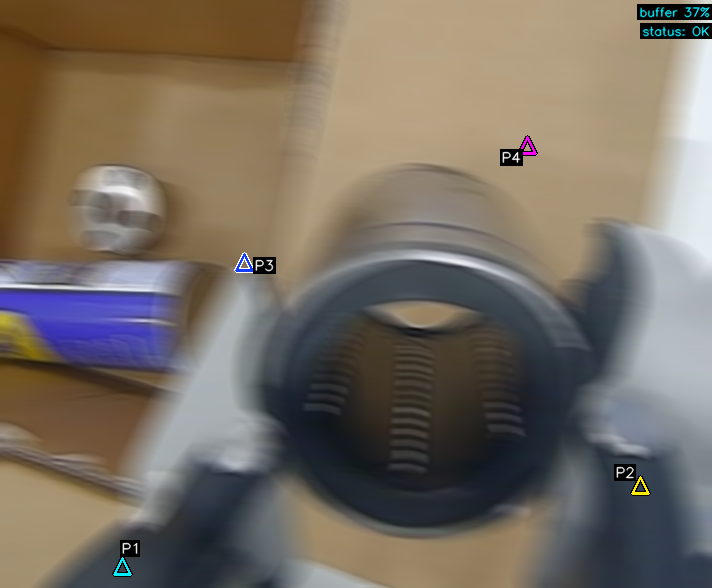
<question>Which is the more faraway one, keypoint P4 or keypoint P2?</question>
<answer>keypoint P4</answer>
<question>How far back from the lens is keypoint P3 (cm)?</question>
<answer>42.1 cm</answer>
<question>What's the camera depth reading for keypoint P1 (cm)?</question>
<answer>7.7 cm</answer>
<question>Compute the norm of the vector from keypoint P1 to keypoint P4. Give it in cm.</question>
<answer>16.9 cm</answer>
